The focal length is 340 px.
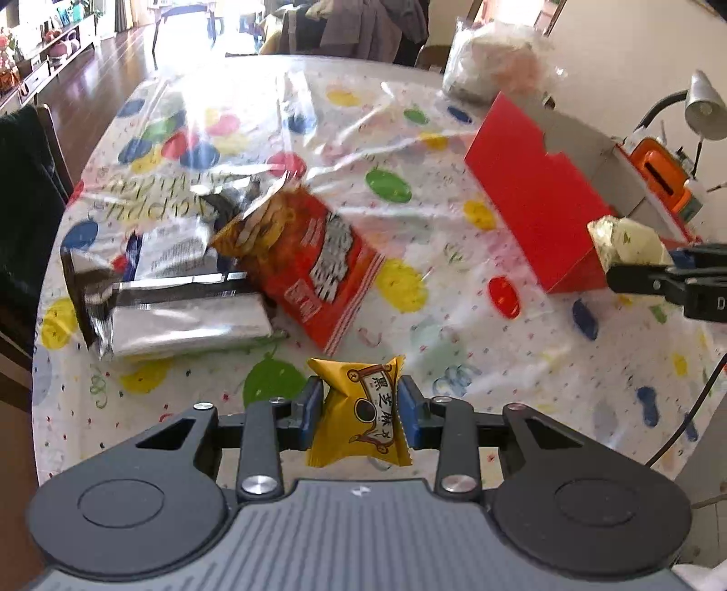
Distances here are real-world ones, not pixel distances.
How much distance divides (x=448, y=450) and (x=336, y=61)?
65.0 centimetres

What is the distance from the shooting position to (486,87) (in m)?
0.473

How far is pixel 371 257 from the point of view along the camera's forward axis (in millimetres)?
252

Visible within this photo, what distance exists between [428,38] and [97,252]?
7.640 ft

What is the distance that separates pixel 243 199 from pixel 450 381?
199 mm

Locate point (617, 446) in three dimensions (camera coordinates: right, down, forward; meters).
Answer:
(0.239, 0.133, 0.228)

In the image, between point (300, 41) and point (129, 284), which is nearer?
point (129, 284)

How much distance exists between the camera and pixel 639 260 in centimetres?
15.8

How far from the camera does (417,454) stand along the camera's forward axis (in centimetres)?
19.7

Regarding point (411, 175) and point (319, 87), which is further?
point (319, 87)

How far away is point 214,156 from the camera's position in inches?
11.70

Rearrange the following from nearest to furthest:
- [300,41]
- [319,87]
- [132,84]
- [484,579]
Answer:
[484,579] < [319,87] < [300,41] < [132,84]

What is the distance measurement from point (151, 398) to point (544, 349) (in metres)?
0.302

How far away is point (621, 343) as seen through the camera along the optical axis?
11.66 inches

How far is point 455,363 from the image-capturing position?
0.238 m

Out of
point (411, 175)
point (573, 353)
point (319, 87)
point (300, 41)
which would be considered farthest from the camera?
point (300, 41)

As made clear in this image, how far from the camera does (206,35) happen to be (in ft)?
7.999

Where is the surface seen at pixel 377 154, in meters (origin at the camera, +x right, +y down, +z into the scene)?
(0.019, -0.166, 0.354)

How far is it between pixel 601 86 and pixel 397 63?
124.7 centimetres

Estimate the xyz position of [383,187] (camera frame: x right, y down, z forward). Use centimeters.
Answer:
(2.3, -11.5, 32.3)

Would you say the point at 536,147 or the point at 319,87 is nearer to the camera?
the point at 536,147

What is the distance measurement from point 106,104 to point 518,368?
2.761 meters

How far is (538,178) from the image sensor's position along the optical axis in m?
0.287
